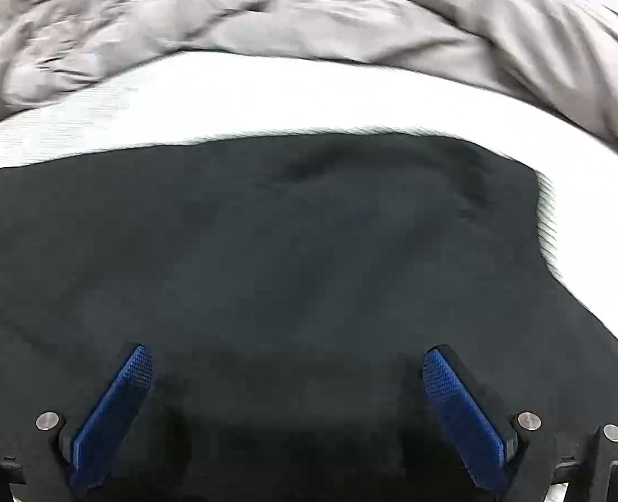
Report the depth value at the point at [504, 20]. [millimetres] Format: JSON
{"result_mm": 317}
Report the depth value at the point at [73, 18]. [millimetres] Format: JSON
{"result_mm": 494}
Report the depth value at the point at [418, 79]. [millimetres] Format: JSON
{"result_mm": 406}
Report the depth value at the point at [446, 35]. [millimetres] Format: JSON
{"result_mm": 366}
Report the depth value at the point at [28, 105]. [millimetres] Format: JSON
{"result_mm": 430}
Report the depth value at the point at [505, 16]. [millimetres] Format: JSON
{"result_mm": 313}
